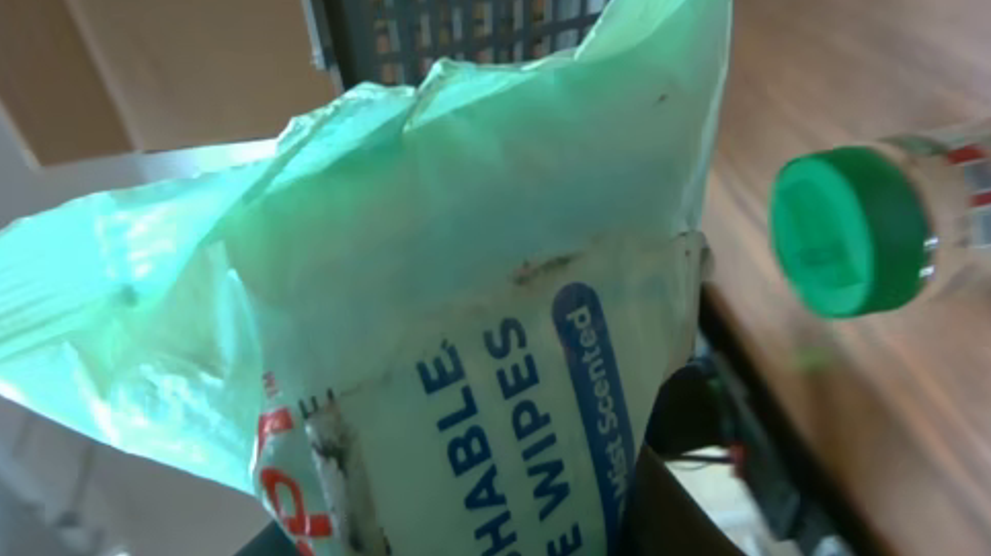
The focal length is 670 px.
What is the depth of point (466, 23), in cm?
47.2
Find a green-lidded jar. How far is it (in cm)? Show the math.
Position in the image: (918, 218)
Endpoints: (901, 137), (933, 294)
Span in the image = √((933 − 901)² + (294 − 137)²) = 160 px
Actual span ≈ 5.9 cm
Depth = focal length × actual span / span in the image = 670 × 5.9 / 160 = 24.7 cm
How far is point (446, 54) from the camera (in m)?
0.484
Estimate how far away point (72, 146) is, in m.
0.959
